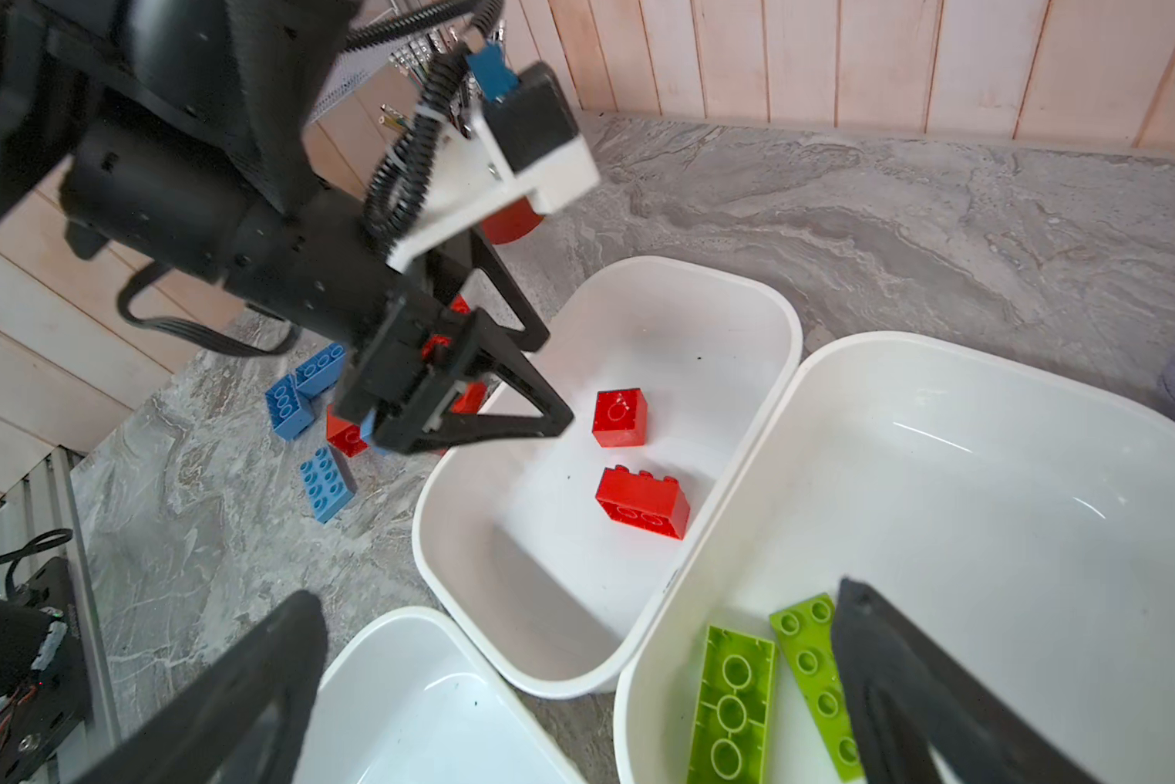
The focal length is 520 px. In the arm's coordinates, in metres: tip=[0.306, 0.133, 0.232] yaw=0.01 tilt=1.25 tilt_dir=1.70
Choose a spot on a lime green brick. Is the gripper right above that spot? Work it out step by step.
Lime green brick: at (727, 753)
Spot straight below the gripper: (726, 750)
Error right in the picture ≈ -0.001 m
Error up in the picture ≈ -0.001 m
Picture right, in the arm's axes = (cos(yaw), sin(yaw)) = (cos(0.01), sin(0.01)) = (1.000, 0.010)
Picture up, in the arm's axes = (-sin(yaw), cos(yaw)) = (-0.010, 1.000)
Move = error right · picture right + error up · picture up = -0.001 · (1.000, 0.010) + (-0.001) · (-0.010, 1.000) = (-0.001, -0.001) m
Target = tip + move = (0.306, 0.133) + (-0.001, -0.001) = (0.305, 0.132) m
Distance to move = √((-0.001)² + (-0.001)²) = 0.001 m
Lined up (within 0.02 m)? 0.001 < 0.02, so yes
